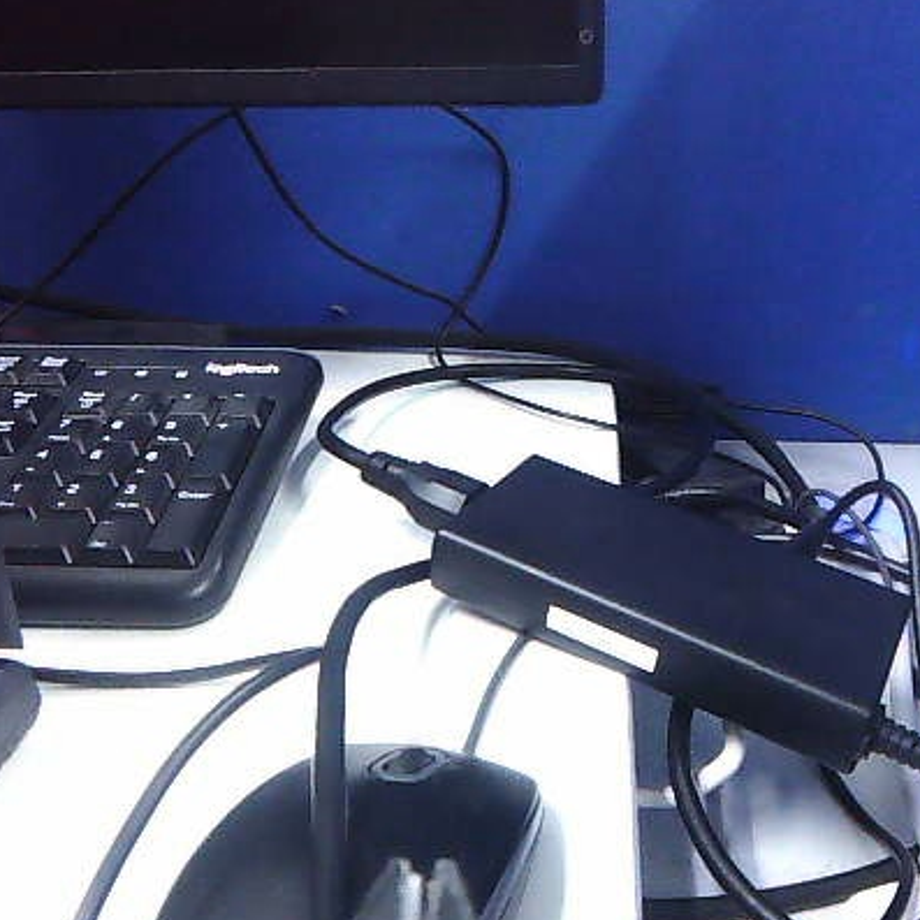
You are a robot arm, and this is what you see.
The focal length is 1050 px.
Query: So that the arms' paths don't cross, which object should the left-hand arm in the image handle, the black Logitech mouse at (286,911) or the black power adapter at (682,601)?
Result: the black Logitech mouse
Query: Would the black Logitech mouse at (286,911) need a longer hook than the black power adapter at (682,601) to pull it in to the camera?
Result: no
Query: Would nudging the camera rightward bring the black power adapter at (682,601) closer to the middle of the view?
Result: yes
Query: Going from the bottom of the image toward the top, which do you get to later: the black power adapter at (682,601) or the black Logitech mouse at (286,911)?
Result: the black power adapter
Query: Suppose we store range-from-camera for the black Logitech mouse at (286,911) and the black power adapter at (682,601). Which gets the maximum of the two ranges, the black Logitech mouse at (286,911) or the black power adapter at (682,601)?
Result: the black power adapter
